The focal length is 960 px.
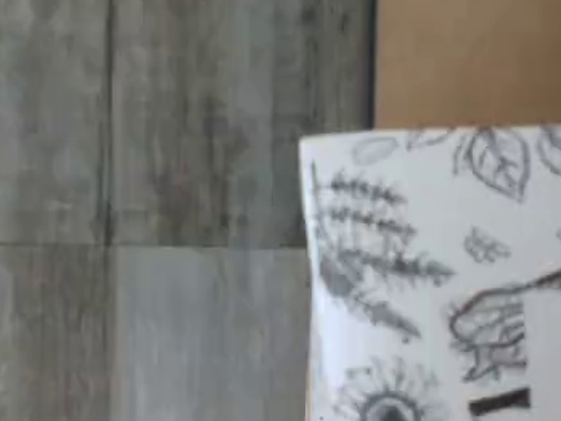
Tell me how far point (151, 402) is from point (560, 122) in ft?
0.609

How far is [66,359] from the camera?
381 millimetres

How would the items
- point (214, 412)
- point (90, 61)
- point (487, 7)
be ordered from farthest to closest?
point (90, 61) > point (214, 412) > point (487, 7)

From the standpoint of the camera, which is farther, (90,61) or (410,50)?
(90,61)

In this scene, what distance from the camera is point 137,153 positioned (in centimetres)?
39.2

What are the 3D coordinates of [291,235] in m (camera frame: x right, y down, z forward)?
(0.004, 0.010, 0.385)

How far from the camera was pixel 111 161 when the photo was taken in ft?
1.287

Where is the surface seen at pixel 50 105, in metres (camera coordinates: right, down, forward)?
(-0.093, -0.043, 0.397)

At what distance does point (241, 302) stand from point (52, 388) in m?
0.081

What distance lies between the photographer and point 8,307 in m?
0.385

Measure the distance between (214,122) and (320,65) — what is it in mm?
49

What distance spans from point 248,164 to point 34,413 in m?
0.128

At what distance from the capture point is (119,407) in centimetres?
37.7

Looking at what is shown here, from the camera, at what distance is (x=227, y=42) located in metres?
0.398

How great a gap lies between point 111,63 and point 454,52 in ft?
0.493

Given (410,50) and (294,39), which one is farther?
(294,39)

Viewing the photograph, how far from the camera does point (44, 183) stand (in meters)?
0.392

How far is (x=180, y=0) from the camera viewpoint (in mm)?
402

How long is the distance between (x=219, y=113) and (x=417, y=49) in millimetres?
104

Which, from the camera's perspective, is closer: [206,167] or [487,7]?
[487,7]

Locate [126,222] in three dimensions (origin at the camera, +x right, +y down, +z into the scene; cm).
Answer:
(-6.2, 0.5, 38.8)

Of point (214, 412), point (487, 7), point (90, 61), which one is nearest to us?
point (487, 7)

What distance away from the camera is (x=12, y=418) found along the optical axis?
37.8 centimetres
